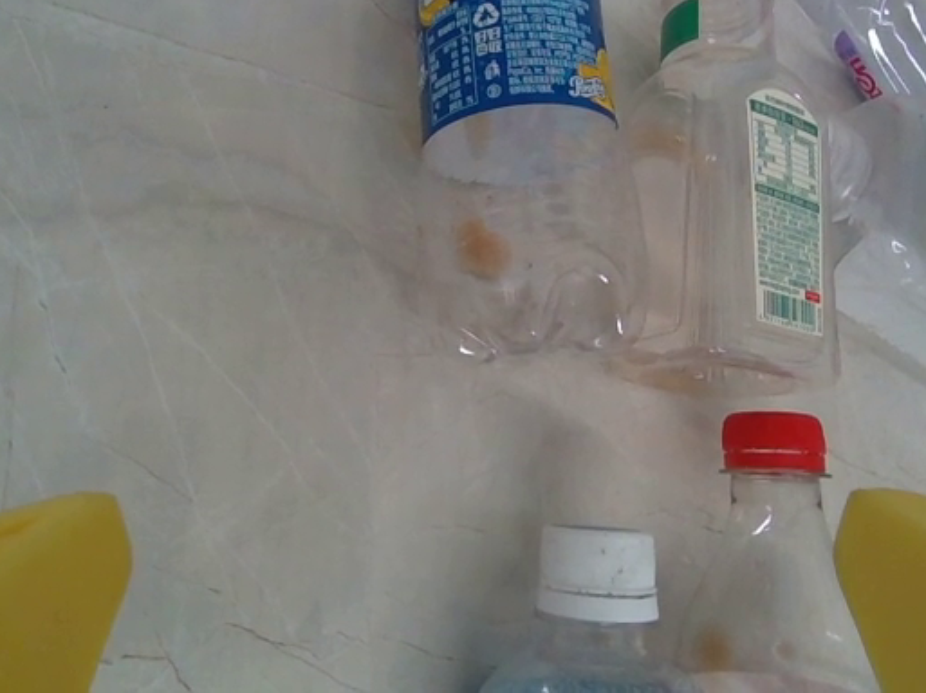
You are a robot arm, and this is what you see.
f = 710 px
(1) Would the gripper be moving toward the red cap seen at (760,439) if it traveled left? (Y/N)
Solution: N
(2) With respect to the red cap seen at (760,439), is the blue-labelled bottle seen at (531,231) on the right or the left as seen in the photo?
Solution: left
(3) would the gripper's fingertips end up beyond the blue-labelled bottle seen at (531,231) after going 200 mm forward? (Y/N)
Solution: Y
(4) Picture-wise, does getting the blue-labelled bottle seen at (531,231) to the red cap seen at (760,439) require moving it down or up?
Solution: down
